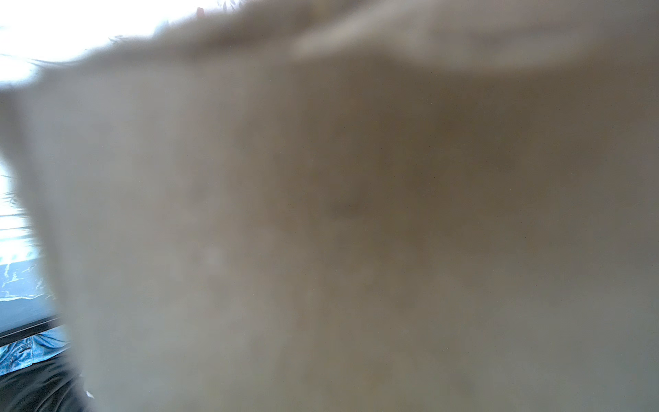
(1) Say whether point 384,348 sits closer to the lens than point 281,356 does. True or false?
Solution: True.
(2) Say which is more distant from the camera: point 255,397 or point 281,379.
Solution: Point 281,379.
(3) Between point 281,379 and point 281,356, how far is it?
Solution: 0.9 cm.
